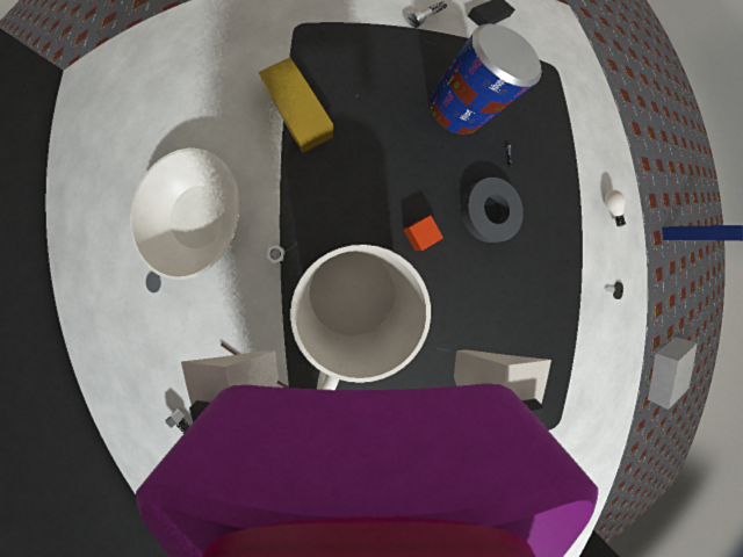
Quick one: fingertip distance to the can, in centimetres? A rough figure will do. Answer in a sentence. The gap is 22 centimetres.
Would moving the gripper 8 centimetres in its pointing direction leave it still before the nut? Write 1 for yes and 0 for no. 1
how far left or right do the fingers have to go to be in line with the cube at x=423, y=233
Give it in centimetres. A rough figure will do. Tell me briefly. 5 centimetres to the right or so.
Please say if the nut is on the left or right of the tool. Tell me briefly. Confirmed: left.
For pointing straight at the roll of tape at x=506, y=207, is the needed shift up or down in the camera frame? Answer in a sentence. That's a move up.
how far is the coin away from the gripper tips
Give it in centimetres. A rough figure will do. Answer in a sentence. I estimate 27 centimetres.
Please say if the surface at x=403, y=353 is on the left or right of the tool. Tell me briefly. Right, I think.
